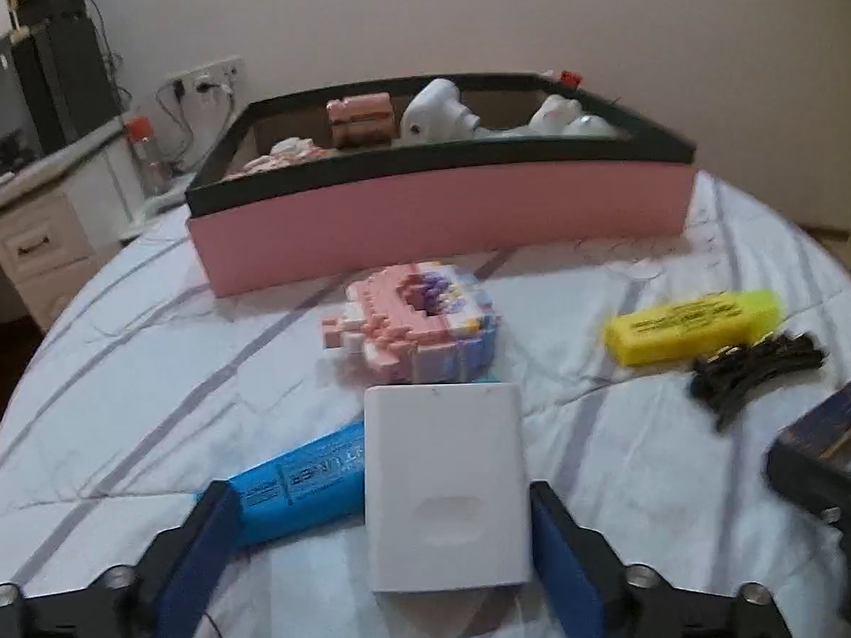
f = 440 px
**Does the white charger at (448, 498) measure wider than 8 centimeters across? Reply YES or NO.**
NO.

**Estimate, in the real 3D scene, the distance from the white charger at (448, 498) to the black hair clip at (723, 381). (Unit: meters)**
I get 0.120 meters.

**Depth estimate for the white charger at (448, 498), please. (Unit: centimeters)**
Its depth is about 9.5 centimeters.

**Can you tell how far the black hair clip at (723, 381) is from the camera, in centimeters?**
Approximately 12.7 centimeters.

